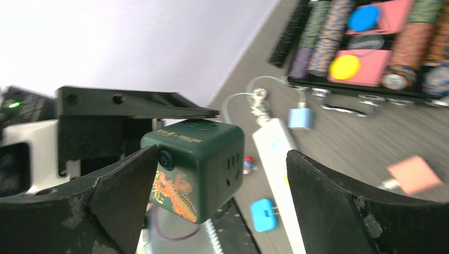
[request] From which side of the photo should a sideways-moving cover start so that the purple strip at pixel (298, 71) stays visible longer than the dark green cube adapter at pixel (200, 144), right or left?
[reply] left
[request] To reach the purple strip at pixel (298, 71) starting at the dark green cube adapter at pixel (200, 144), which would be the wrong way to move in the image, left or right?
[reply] left
